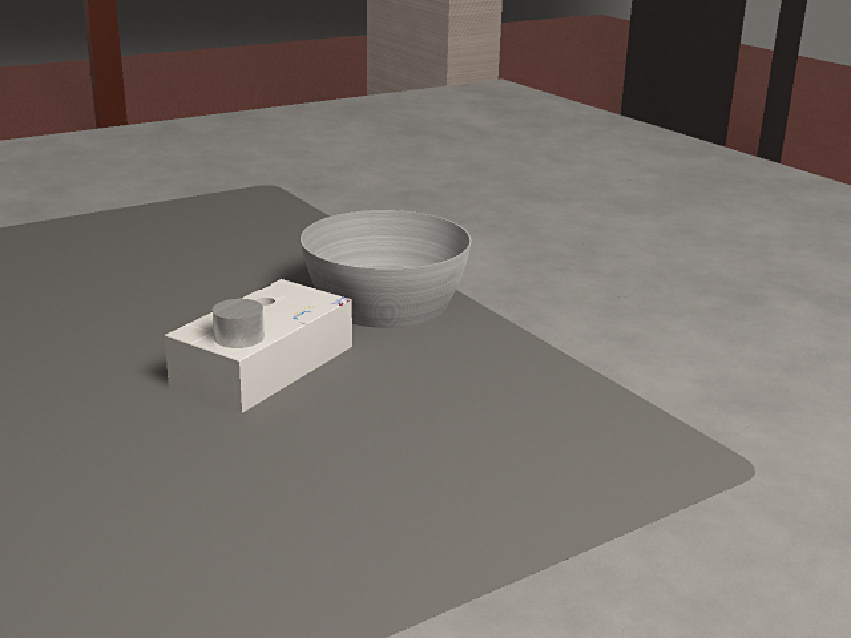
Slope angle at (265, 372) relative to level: 90°
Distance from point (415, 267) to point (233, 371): 15.0 cm
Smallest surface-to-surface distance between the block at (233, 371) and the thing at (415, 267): 1.6 cm
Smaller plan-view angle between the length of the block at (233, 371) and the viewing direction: 32°
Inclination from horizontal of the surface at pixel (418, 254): 70°
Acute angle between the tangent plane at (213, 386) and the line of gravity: 0°
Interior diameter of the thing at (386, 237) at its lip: 11.7 cm
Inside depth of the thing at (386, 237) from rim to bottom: 4.7 cm
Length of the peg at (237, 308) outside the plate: 1.9 cm
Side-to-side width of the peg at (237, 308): 2.9 cm
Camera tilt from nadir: 65°
